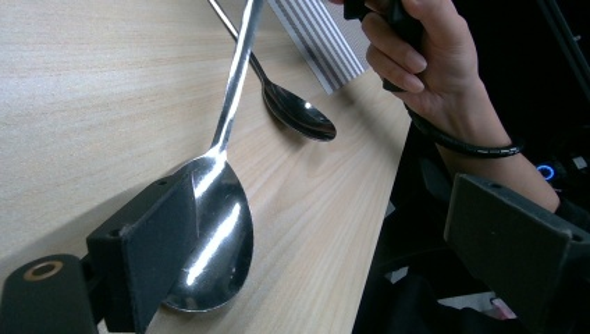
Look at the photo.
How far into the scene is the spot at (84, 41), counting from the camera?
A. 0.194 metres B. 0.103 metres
B.
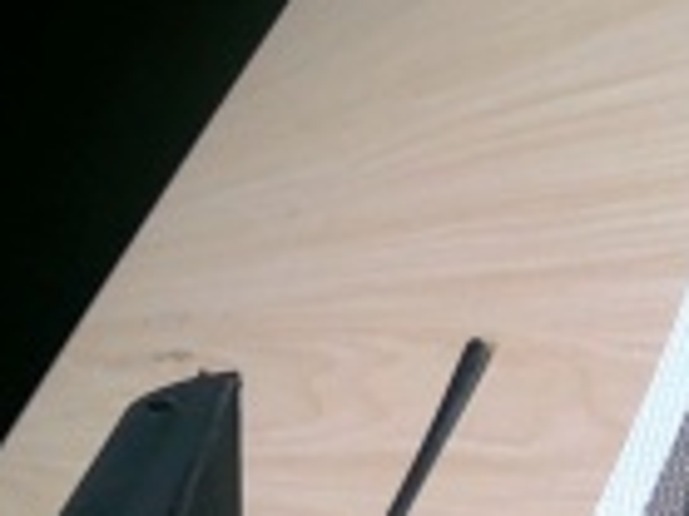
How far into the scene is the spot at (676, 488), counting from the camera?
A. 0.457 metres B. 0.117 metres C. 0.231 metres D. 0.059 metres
C.
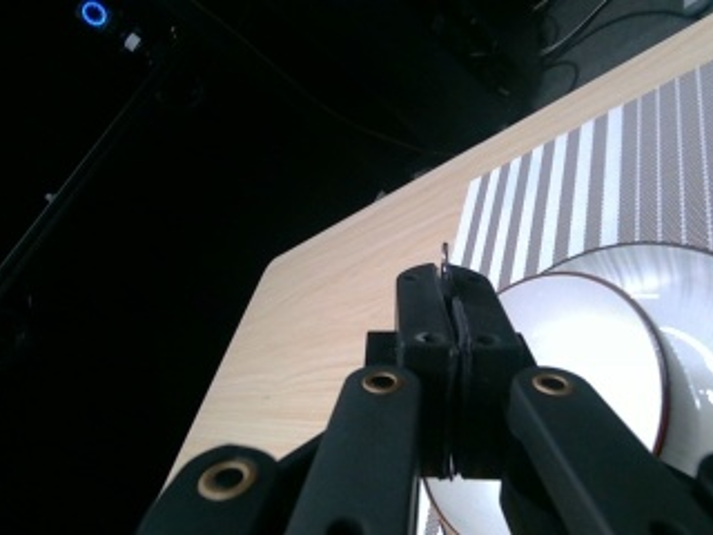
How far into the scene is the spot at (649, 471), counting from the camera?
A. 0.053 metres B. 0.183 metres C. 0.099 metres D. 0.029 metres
A.
